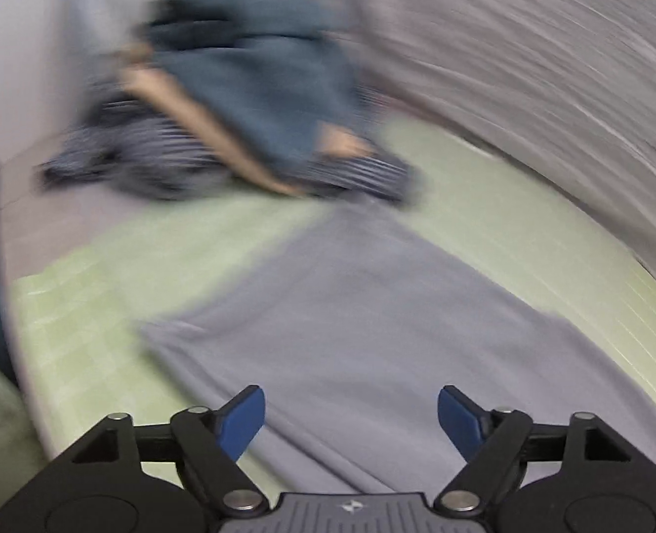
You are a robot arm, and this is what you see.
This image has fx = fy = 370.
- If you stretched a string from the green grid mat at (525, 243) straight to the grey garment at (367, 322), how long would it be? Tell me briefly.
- Best guess: 239 millimetres.
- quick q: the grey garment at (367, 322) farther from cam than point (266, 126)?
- No
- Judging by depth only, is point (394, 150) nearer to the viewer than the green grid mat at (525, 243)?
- No
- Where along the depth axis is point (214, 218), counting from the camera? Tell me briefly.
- Around 351 millimetres.
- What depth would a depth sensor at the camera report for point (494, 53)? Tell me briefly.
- Roughly 451 millimetres.
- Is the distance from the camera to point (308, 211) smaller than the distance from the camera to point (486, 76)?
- Yes
